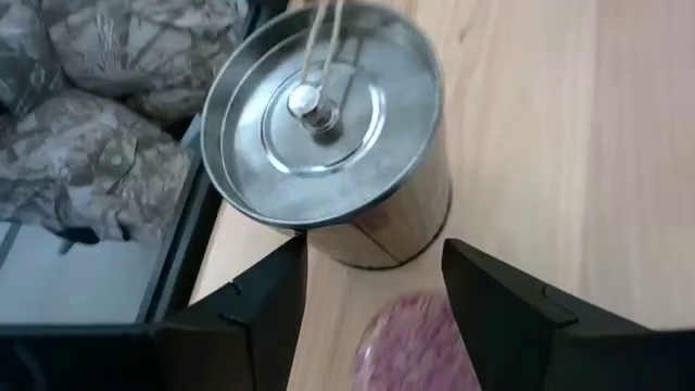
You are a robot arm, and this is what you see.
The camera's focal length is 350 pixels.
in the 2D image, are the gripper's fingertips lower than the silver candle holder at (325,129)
yes
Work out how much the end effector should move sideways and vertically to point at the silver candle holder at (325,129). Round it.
left: 2 centimetres, up: 4 centimetres
